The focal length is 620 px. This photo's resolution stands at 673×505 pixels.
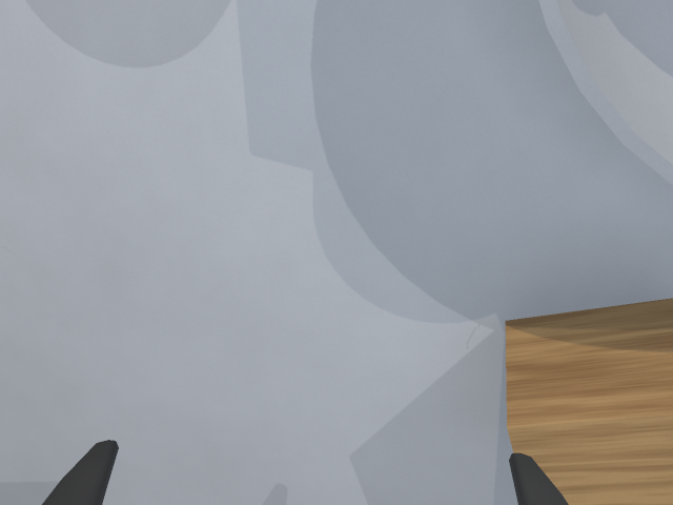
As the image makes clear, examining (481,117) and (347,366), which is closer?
(481,117)

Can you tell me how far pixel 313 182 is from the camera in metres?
0.201

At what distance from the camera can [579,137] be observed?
0.175 meters

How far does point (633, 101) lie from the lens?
13.1 centimetres

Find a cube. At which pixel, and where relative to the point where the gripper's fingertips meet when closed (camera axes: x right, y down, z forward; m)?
[595, 401], offset (0.072, -0.004, 0.030)

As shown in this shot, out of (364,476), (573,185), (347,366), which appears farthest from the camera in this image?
(364,476)

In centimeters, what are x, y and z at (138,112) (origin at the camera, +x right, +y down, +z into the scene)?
(-6.5, -4.6, 20.4)

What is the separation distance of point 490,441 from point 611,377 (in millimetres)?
76

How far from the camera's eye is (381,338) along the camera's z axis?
223 mm

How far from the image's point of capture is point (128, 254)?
0.231 metres

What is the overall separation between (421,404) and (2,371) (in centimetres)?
18.8

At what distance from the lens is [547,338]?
192mm

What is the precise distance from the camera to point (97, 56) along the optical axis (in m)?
0.198

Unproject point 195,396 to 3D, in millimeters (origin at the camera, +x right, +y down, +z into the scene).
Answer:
(-59, 60, 258)

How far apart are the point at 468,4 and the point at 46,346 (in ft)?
0.707

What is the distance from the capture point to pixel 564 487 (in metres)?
0.168

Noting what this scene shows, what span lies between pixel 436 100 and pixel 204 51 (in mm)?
72

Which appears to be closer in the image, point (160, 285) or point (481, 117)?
point (481, 117)
